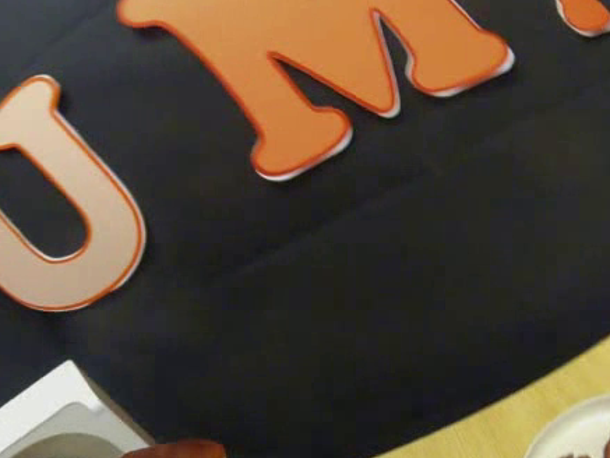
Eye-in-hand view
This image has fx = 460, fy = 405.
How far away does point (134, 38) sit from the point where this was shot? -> Point (134, 38) sits 47 cm from the camera.
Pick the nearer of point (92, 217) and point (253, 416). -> From the camera's viewpoint, the closer of point (92, 217) and point (253, 416) is point (92, 217).
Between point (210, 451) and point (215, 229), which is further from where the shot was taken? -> In this photo, of point (215, 229) and point (210, 451), the more distant one is point (215, 229).
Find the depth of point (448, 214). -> By my estimate, point (448, 214) is 55 cm from the camera.
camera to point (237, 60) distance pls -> The depth of point (237, 60) is 49 cm.
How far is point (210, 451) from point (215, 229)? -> Point (210, 451) and point (215, 229) are 47 cm apart.
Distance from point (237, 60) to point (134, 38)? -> Going straight from point (134, 38) to point (237, 60) covers 13 cm.
